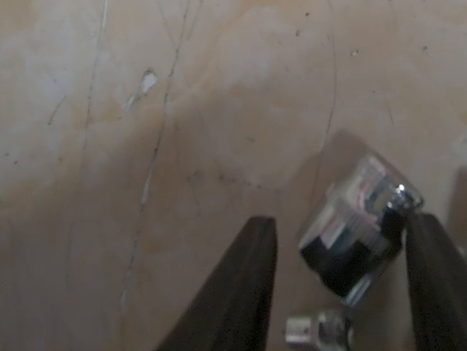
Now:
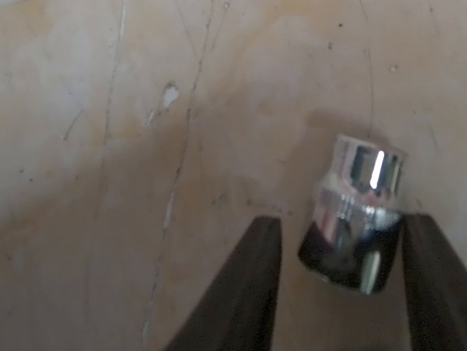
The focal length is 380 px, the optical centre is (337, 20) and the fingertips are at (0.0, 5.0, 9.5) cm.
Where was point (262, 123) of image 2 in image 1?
[234, 105]
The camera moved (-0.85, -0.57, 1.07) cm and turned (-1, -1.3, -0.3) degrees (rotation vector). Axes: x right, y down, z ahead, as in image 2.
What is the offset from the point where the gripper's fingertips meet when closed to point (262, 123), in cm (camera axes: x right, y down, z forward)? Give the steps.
Match in image 1: (234, 105)
Lens distortion: small
Without the rotation = (234, 105) rotated by (1, 1.3, 0.3) degrees = (243, 97)
Disparity in y = 97 − 123 = -26 px
Pixels from centre = 97 − 20 = 77 px
Depth = (focal length × move down − pixels from centre × move ahead) ÷ disparity = (380 × (-0.57) − 77 × 1.07) ÷ (-26) = (-216.6 − 82.39) ÷ (-26) = -298.99 ÷ (-26) = 11.5 cm
Right of the camera ≈ -2.3 cm
Down from the camera ≈ 2.9 cm
Offset = (right, down, depth) − fingertips = (-2.3, 2.9, 11.5) − (0.0, 5.0, 9.5) = (-2.3, -2.1, 2.0) cm
Is that point where the fingertips would close? no
